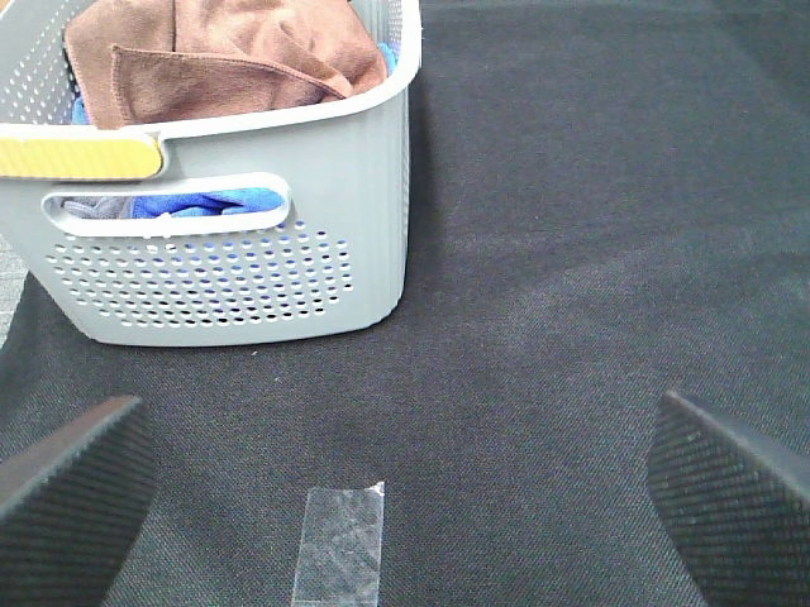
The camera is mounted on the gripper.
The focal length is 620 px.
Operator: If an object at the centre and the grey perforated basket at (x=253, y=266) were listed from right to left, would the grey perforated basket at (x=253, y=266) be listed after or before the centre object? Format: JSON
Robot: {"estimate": "after"}
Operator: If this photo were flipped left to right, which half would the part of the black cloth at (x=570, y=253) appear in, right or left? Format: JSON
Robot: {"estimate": "left"}
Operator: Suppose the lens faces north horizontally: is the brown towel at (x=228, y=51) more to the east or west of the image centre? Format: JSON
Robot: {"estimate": "west"}
